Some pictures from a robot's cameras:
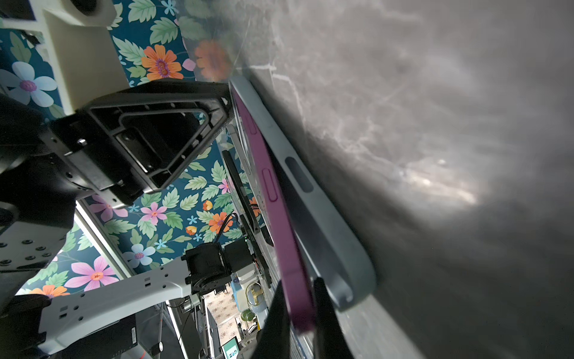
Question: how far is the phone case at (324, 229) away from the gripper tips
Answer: approx 0.033 m

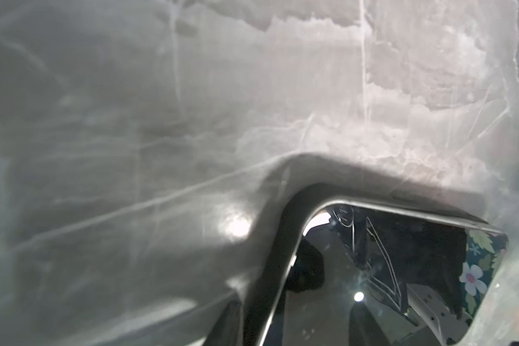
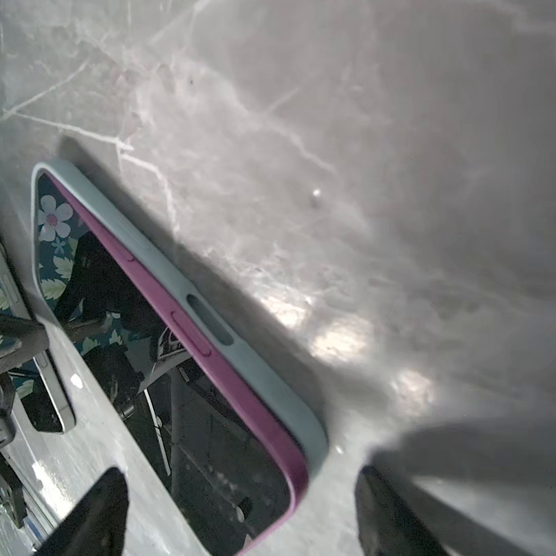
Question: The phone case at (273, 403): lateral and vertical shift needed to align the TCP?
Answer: Roughly 0.013 m to the right and 0.013 m up.

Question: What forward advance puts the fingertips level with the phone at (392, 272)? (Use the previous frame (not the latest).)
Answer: 0.023 m in the pointing direction.

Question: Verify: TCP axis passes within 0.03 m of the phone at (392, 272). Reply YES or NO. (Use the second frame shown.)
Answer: NO.

